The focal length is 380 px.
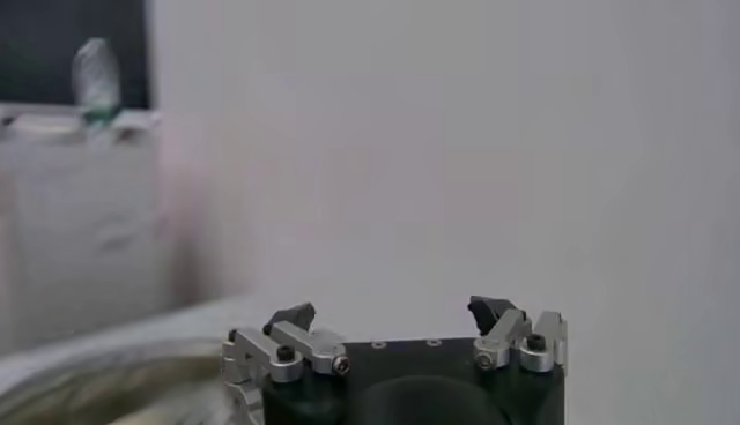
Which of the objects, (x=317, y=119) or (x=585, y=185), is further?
(x=317, y=119)

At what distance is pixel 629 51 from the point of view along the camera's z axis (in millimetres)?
304

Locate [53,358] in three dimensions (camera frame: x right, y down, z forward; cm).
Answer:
(-52.6, 22.9, 62.0)

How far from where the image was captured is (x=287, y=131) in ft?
2.26

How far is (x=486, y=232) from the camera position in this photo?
41.1 centimetres

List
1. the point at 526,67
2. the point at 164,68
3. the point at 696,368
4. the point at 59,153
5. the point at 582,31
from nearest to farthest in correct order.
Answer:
the point at 696,368 → the point at 582,31 → the point at 526,67 → the point at 59,153 → the point at 164,68

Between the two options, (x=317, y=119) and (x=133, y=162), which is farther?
(x=133, y=162)

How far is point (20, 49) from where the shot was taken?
1.05 m

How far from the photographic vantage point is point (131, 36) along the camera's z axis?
44.41 inches

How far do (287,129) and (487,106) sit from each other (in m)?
0.40

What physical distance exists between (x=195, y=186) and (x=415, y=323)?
72.1 cm

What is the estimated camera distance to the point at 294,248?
70.4 centimetres

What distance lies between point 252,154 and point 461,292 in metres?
0.53

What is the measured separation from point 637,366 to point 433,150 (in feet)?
0.96

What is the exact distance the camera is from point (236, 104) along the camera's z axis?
2.622ft

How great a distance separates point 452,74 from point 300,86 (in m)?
0.32

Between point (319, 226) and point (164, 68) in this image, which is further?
point (164, 68)

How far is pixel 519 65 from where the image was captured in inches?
14.74

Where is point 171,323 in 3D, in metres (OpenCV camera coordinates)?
(-0.400, 0.207, 0.750)

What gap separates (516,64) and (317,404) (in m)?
0.37

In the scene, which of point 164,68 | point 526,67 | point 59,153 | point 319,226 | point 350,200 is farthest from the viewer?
point 164,68

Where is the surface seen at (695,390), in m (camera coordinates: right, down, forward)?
(0.248, 0.132, 0.290)

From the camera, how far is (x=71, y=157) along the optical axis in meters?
0.93
